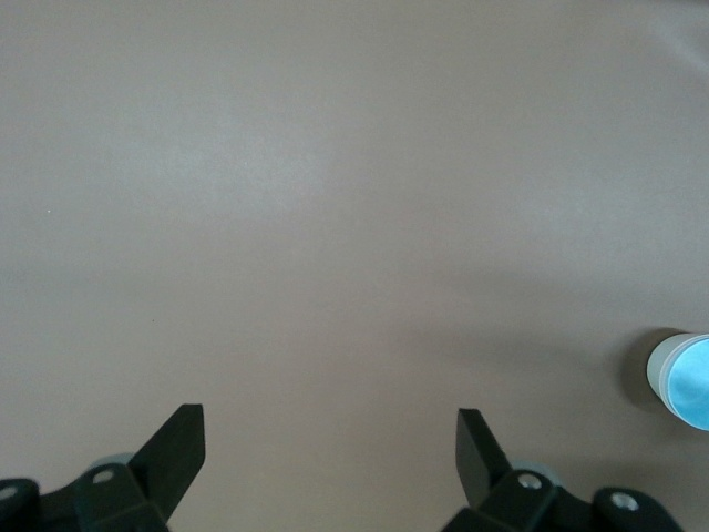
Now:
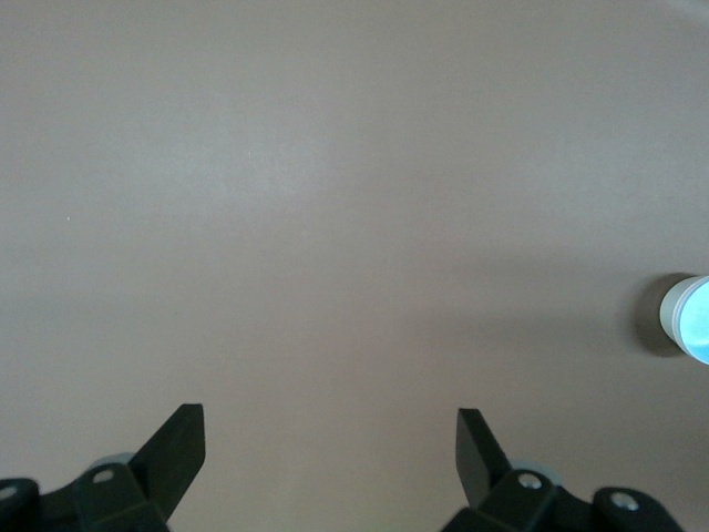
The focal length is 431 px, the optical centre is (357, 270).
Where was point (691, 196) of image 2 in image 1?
[689, 252]
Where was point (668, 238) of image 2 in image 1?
[662, 292]
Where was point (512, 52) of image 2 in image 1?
[524, 89]
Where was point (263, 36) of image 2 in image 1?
[272, 44]
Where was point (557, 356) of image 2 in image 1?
[541, 400]
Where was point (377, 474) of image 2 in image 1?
[345, 505]
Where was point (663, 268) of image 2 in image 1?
[654, 322]
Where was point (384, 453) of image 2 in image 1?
[355, 484]
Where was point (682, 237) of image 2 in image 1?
[676, 292]
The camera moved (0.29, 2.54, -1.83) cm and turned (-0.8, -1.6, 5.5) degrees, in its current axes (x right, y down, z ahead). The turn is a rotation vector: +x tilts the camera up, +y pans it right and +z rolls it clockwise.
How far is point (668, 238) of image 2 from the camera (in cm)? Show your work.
Match in image 1: (662, 292)
Lens distortion: small
Without the rotation = (662, 292) rotated by (0.8, 1.6, -5.5) degrees = (681, 256)
Disparity in y = 256 - 238 = 18 px
Pixels from centre = 256 - 270 = -14 px
Depth = (focal length · move down - pixels from centre · move ahead) / disparity = (431 · 2.54 - (-14) · (-1.83)) / 18 = (1094.74 - 25.62) / 18 = 1069.12 / 18 = 59.4 cm
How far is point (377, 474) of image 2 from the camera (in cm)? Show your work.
Match in image 1: (345, 505)
Lens distortion: small
Without the rotation = (345, 505) rotated by (0.8, 1.6, -5.5) degrees = (379, 497)
Disparity in y = 497 - 474 = 23 px
Pixels from centre = 497 - 270 = 227 px
Depth = (focal length · move down - pixels from centre · move ahead) / disparity = (431 · 2.54 - 227 · (-1.83)) / 23 = (1094.74 - (-415.41)) / 23 = 1510.15 / 23 = 65.7 cm
